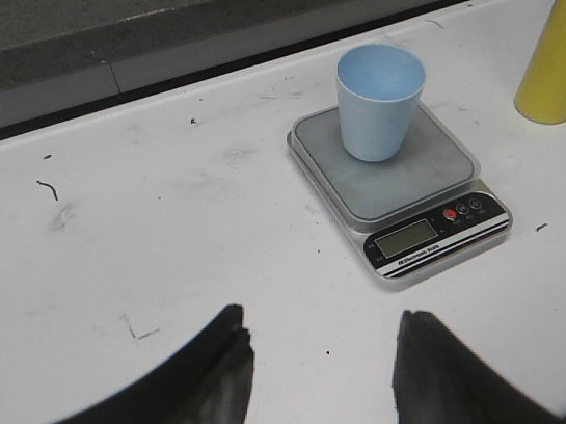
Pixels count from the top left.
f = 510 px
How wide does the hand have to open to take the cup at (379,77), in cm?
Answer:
6.6cm.
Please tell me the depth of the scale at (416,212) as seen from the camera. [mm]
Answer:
462mm.
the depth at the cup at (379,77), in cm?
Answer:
45.8cm.
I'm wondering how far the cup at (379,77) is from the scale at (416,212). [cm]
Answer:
12.6cm.
